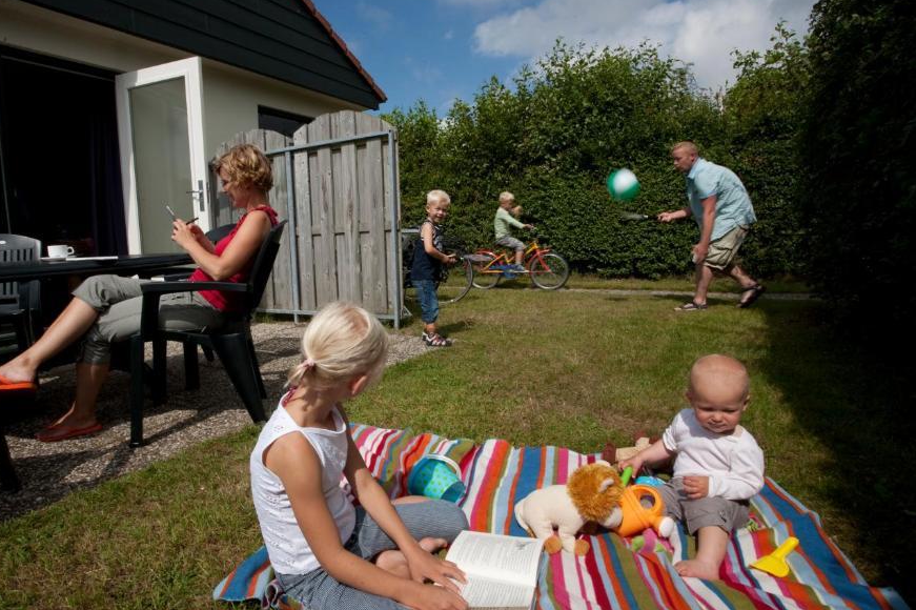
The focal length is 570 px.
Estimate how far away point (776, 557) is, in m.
1.739
